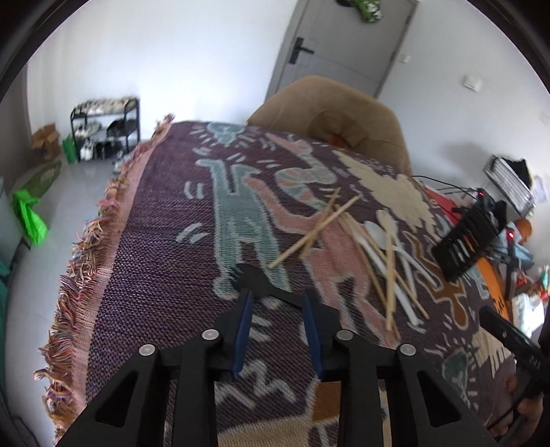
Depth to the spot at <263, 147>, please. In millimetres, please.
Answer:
The spot at <263, 147> sits about 385 millimetres away.
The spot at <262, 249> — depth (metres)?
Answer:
Its depth is about 0.217 metres.
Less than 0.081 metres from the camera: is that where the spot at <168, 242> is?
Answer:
No
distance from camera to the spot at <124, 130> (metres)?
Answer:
It's about 1.201 metres away.
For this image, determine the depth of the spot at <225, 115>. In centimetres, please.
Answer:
Approximately 151.2 centimetres.
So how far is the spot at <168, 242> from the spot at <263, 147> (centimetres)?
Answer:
Around 26.6 centimetres, point to point.
